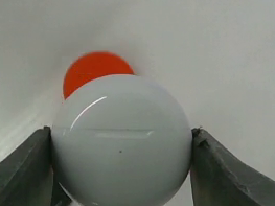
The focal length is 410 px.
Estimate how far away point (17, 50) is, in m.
0.286
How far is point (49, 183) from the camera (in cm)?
13.3
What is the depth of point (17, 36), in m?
0.289
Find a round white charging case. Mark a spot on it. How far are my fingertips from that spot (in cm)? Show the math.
Where the fingertips would meet: pixel (123, 137), depth ≈ 14.9 cm
Round white charging case: pixel (121, 142), depth ≈ 12.9 cm
Ahead = object depth − fingertip depth = 12.9 − 14.9 = -2.0 cm
Right of the fingertips ≈ 0.0 cm
Down from the fingertips ≈ -0.1 cm
Straight-line distance = √(ahead² + right² + down²) = √((-2.0)² + 0.0² + (-0.1)²) = 2.0 cm
